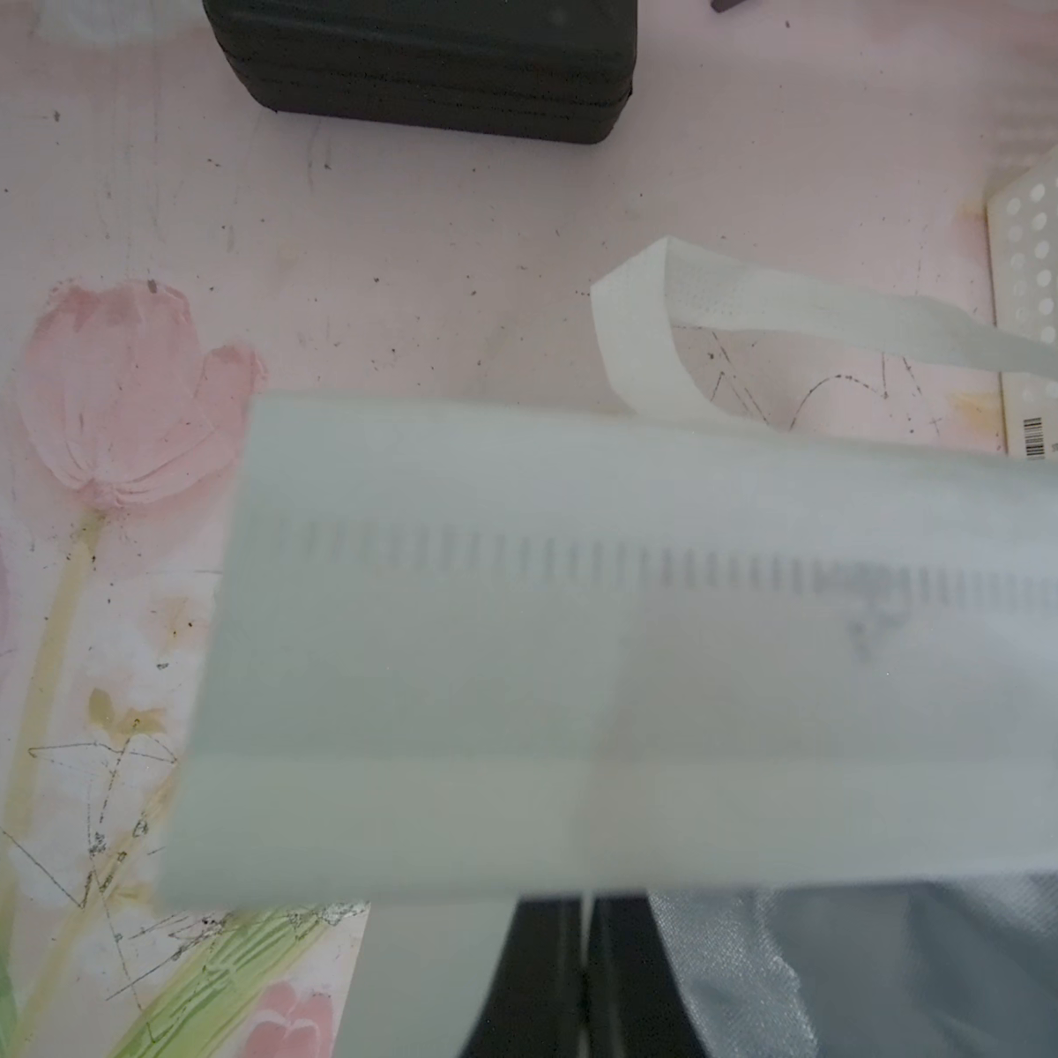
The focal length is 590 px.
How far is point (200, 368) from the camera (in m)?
0.301
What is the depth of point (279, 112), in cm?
30.6
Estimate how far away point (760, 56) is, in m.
0.346
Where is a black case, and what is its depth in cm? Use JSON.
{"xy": [510, 68], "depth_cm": 27.0}
